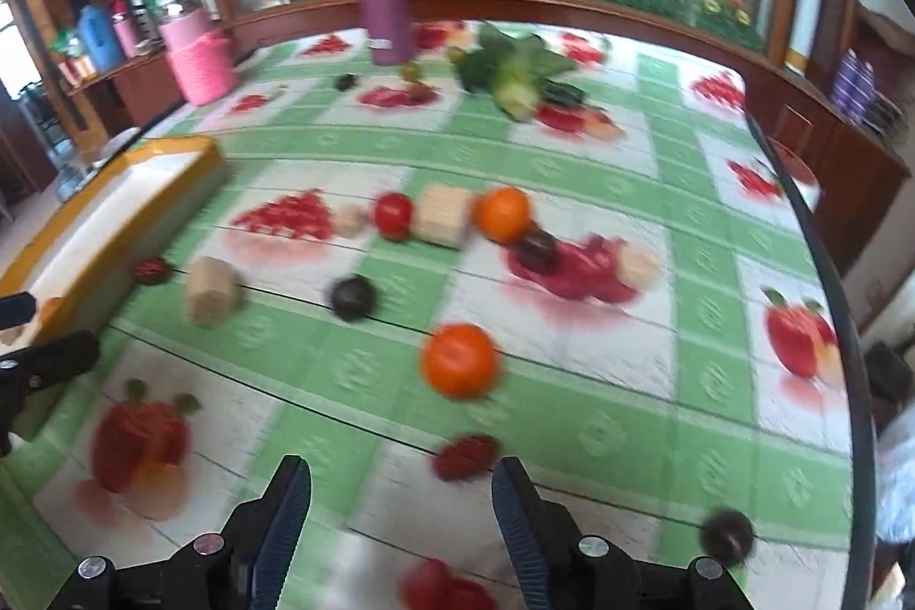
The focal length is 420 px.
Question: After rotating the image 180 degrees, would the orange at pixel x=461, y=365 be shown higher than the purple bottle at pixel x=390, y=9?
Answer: yes

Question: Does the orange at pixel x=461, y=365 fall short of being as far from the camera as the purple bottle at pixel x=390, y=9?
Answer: yes

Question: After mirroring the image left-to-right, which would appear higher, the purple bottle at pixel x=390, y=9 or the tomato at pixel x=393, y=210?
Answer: the purple bottle

